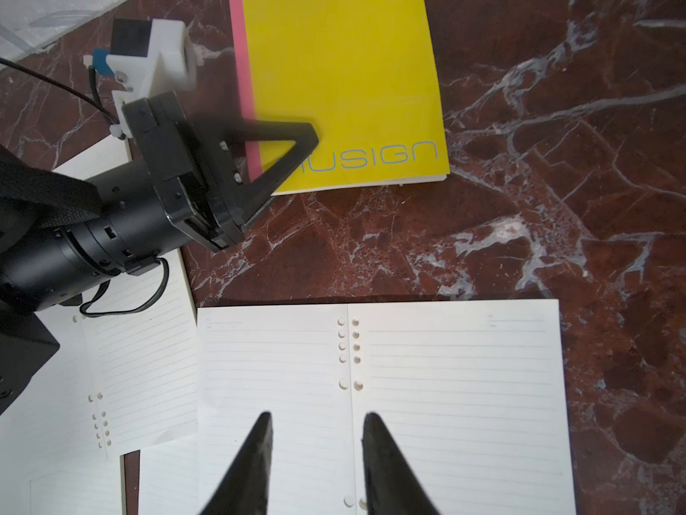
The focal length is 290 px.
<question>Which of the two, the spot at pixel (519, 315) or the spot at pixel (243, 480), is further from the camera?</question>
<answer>the spot at pixel (519, 315)</answer>
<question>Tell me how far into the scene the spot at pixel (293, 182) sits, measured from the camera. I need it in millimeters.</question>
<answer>201mm</answer>
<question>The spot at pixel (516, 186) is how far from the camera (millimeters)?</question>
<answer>231mm</answer>
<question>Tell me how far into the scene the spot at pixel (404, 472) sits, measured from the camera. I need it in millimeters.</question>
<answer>70mm</answer>
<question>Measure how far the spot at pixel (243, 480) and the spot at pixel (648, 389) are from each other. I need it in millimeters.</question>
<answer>267mm</answer>
